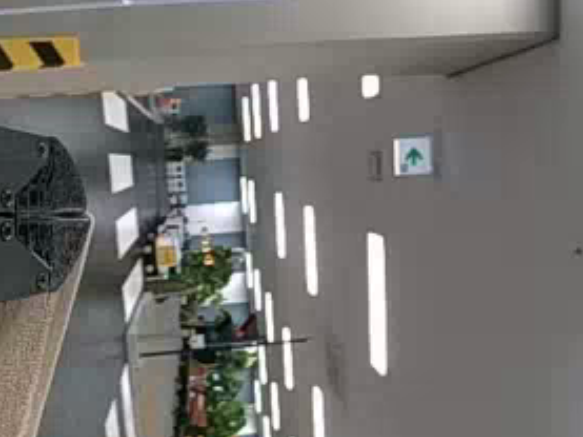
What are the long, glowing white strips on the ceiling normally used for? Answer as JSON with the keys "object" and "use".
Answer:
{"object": "ceiling lights", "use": "lighting up the indoor space"}
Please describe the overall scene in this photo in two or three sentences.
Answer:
The photo shows a large indoor space, turned on its side, with a pale ceiling, a dark floor and green plants in the background. Part of a dark gripper shows at the left edge, near a brown surface. The picture is rather blurry, so many of the background items are hard to make out.
Which is nearer in depth, point (x=356, y=354) or point (x=68, y=433)?
Answer:
Point (x=68, y=433)
